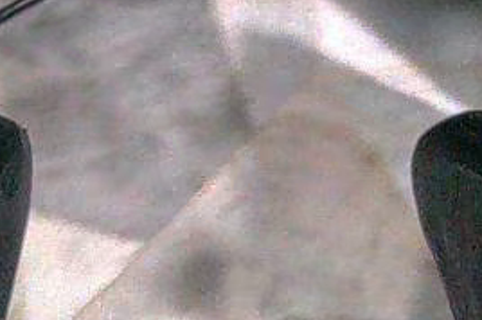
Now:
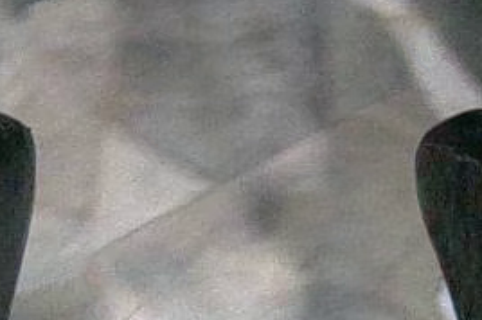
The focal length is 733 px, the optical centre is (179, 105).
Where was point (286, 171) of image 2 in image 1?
[219, 203]
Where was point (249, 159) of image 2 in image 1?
[176, 200]
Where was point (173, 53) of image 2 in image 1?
[65, 101]
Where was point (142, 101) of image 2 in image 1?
[46, 167]
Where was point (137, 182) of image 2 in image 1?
[63, 262]
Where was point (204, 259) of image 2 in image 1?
out of view
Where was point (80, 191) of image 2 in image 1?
hidden
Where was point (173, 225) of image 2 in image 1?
[114, 300]
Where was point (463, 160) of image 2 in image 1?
on the gripper
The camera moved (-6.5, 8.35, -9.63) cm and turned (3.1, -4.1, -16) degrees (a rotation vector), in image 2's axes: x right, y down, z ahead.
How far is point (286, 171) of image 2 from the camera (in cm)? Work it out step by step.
Same point in image 1: (219, 203)
Lens distortion: small
Corrected for the turn = (219, 203) rotated by (-3.1, 4.1, 16) degrees = (237, 259)
Disparity in y = 259 − 171 = 88 px
Pixels from centre = 259 − 105 = 154 px
Depth = (focal length × move down − pixels from centre × move ahead) / disparity = (733 × 8.35 − 154 × (-9.63)) / 88 = (6120.55 − (-1483.02)) / 88 = 7603.57 / 88 = 86.4 cm
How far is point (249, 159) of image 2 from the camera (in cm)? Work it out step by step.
Same point in image 1: (176, 200)
Lens distortion: small
Corrected for the turn = (176, 200) rotated by (-3.1, 4.1, 16) degrees = (196, 243)
Disparity in y = 243 − 159 = 84 px
Pixels from centre = 243 − 105 = 138 px
Depth = (focal length × move down − pixels from centre × move ahead) / disparity = (733 × 8.35 − 138 × (-9.63)) / 84 = (6120.55 − (-1328.94)) / 84 = 7449.49 / 84 = 88.7 cm
